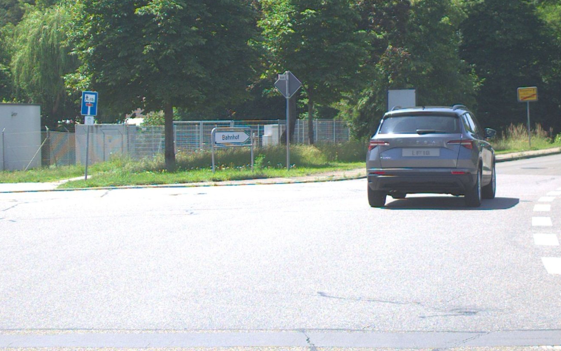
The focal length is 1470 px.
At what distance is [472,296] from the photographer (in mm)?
12169

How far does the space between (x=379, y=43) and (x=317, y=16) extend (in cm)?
255

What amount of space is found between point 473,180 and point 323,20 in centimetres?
2825

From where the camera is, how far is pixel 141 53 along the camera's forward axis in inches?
1814

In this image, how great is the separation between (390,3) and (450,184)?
37.2 metres

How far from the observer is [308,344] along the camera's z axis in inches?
388

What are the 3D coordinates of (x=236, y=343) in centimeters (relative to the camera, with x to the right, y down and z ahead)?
(-30, 113, 995)

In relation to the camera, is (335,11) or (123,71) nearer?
(123,71)

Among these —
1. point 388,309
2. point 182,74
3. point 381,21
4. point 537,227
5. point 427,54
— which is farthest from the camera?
point 427,54

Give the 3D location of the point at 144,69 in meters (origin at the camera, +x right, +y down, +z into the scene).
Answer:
(-4.22, -3.28, 45.38)

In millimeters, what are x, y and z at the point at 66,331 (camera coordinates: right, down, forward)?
(-1530, 1110, 10453)

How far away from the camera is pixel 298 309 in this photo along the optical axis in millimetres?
11440

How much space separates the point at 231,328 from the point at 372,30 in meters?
41.5

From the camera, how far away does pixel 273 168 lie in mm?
39953

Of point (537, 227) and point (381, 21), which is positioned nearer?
point (537, 227)

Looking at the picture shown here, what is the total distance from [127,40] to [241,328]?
35546 mm

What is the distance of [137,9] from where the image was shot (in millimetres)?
45411

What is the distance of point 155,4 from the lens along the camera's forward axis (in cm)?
4619

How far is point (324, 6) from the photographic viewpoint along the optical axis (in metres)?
51.1

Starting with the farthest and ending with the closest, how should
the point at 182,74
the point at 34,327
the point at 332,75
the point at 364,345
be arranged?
the point at 332,75 → the point at 182,74 → the point at 34,327 → the point at 364,345

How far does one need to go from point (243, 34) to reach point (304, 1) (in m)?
4.90

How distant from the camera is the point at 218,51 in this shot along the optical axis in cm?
4611

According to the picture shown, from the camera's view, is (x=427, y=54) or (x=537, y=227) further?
(x=427, y=54)
